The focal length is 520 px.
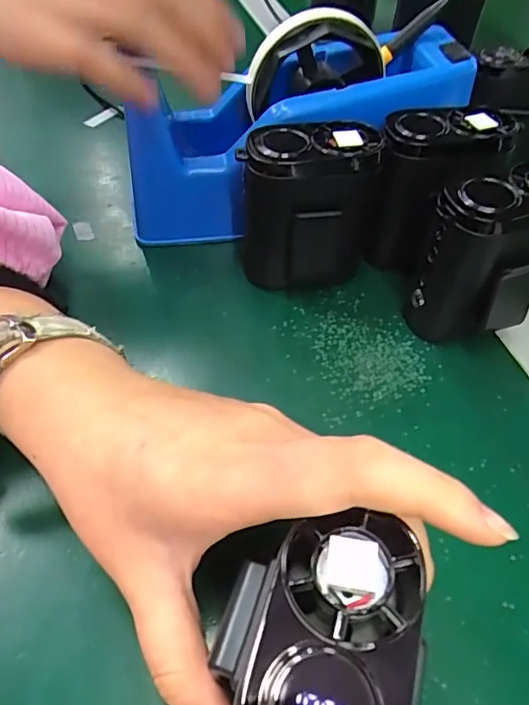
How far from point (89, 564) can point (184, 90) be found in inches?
9.87

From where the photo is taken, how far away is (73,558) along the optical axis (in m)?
0.21

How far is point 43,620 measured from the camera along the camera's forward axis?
0.662ft

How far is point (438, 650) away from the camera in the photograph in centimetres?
19.0

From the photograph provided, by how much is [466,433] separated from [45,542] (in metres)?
0.19

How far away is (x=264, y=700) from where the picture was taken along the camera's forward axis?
112 mm

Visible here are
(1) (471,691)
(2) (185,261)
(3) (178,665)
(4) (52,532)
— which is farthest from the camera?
(2) (185,261)

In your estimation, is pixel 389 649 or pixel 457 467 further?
pixel 457 467

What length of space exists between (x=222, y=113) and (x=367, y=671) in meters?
0.30

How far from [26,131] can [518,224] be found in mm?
389

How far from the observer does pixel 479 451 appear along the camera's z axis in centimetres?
24.1

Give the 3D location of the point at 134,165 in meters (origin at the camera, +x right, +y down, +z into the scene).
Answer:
(-0.073, -0.104, 0.291)

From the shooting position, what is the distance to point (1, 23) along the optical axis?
24.1cm

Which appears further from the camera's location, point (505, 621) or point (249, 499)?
point (505, 621)

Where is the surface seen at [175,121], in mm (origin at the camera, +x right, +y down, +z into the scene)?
(-55, -143, 323)

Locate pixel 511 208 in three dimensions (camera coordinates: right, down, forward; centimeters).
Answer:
(10.6, -6.1, 22.3)

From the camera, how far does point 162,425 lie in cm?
15.9

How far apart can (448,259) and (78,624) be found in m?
0.22

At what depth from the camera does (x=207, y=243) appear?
325 mm

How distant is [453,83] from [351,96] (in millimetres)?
59

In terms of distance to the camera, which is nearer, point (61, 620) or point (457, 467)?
point (61, 620)

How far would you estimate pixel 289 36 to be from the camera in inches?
10.85

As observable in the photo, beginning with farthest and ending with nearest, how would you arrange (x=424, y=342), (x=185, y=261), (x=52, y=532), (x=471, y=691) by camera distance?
1. (x=185, y=261)
2. (x=424, y=342)
3. (x=52, y=532)
4. (x=471, y=691)
